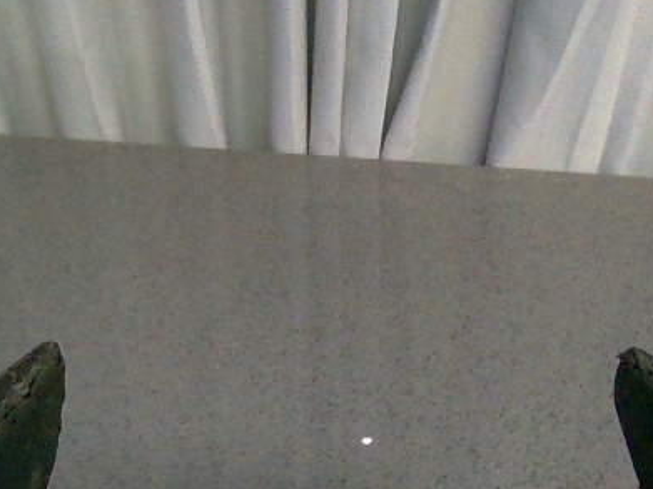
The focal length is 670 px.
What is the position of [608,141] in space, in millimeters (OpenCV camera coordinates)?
(259, -96, 623)

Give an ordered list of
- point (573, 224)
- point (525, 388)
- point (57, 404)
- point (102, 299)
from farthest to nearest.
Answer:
point (573, 224), point (102, 299), point (525, 388), point (57, 404)

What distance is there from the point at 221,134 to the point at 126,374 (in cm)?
33.3

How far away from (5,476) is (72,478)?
31.3 centimetres

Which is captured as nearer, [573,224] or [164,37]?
[573,224]

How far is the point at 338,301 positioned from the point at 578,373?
6.51 inches

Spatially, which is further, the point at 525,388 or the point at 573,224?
the point at 573,224

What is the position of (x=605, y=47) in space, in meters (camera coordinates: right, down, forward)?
(0.227, -0.162, 0.549)

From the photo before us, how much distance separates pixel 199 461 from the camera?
37.0cm

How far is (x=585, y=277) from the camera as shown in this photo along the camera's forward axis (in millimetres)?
510

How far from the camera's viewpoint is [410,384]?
0.419 m

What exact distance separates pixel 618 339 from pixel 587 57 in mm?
241

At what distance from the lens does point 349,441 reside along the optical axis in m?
0.384

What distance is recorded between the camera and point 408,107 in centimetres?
62.0

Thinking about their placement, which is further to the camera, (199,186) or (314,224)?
(199,186)

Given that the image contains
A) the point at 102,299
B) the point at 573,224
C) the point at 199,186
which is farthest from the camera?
the point at 199,186

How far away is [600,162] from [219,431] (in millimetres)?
445

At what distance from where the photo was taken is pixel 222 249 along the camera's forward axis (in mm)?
540

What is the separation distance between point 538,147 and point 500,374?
27.3 cm

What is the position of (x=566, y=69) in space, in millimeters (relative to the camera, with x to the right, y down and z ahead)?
(201, -148, 564)

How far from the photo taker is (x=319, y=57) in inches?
23.87

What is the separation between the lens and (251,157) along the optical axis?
67.6cm

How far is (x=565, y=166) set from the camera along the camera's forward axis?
631mm
